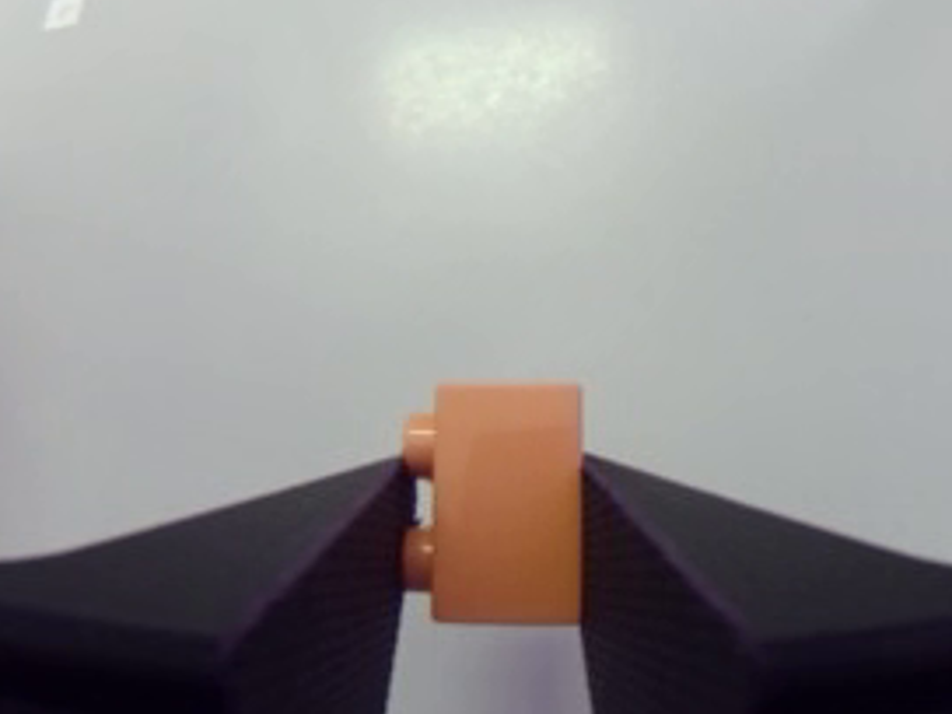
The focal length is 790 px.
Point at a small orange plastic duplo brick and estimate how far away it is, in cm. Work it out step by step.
Position in the image: (495, 446)
Endpoints: (491, 386), (491, 621)
Span in pixels = 621 - 386 = 235 px
True span ~ 3.2 cm
Depth = focal length * true span / span in pixels = 790 * 3.2 / 235 = 10.8 cm
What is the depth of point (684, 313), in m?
0.186
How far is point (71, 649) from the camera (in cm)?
3.6
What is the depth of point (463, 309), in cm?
19.2
